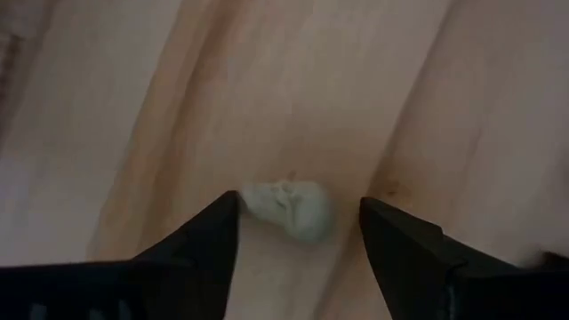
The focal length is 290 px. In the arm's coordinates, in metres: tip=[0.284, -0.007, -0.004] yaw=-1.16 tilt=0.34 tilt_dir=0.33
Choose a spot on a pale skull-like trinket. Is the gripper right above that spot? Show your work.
Pale skull-like trinket: at (289, 209)
Going straight down, the gripper lands at: (313, 212)
Error right in the image ≈ -0.009 m
Error up in the image ≈ 0.002 m
Image right, in the arm's axes = (cos(yaw), sin(yaw)) = (cos(-1.16), sin(-1.16)) = (0.399, -0.917)
Image up, in the arm's axes = (-sin(yaw), cos(yaw)) = (0.917, 0.399)
Move = error right × image right + error up × image up = -0.009 × (0.399, -0.917) + 0.002 × (0.917, 0.399) = (-0.002, 0.009) m
Target = tip + move = (0.284, -0.007) + (-0.002, 0.009) = (0.282, 0.002) m
Length of the move = √((-0.002)² + 0.009²) = 0.009 m
Lined up (within 0.02 m)? 0.009 < 0.02, so yes
